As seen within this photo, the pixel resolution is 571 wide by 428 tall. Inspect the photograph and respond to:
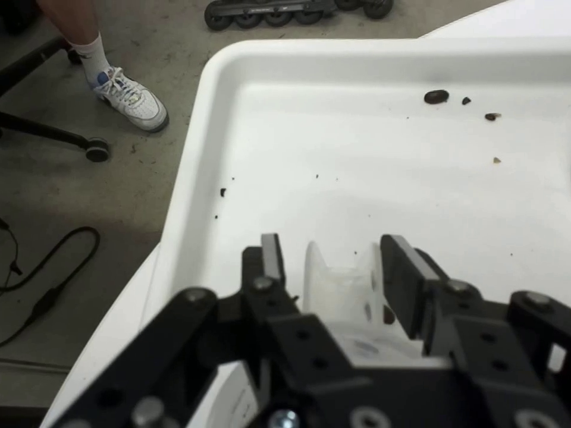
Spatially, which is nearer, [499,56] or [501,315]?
[501,315]

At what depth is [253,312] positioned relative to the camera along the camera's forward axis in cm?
11.6

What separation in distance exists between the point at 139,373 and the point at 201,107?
0.20 m

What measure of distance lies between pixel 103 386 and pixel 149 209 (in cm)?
111.9

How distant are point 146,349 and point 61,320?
1.11m

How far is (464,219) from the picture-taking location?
0.25 m

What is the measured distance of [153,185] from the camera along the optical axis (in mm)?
1179

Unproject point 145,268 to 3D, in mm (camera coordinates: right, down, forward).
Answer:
(-82, 32, 249)

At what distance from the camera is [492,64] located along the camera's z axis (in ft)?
0.90

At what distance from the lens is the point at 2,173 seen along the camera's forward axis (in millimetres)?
1220

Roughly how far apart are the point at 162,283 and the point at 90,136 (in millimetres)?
1189

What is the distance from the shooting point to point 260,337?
0.373ft

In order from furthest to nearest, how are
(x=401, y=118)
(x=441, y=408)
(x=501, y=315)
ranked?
(x=401, y=118)
(x=501, y=315)
(x=441, y=408)

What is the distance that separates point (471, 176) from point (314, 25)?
119.8 cm

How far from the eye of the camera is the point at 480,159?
26.4 cm

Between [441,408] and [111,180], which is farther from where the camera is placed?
[111,180]

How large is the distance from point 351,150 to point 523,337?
17.1 centimetres

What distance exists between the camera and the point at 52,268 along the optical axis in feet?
3.60

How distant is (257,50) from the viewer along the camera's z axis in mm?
286

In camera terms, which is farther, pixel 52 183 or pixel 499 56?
pixel 52 183

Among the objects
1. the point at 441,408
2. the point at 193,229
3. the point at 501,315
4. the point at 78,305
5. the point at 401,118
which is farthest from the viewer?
the point at 78,305

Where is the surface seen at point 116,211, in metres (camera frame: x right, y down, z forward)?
(-0.460, -0.006, 1.154)

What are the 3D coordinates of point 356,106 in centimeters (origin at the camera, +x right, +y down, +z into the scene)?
(4.6, -7.0, 28.8)
